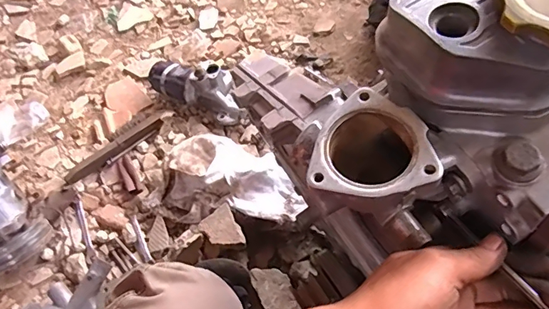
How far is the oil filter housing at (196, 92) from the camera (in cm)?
101.1
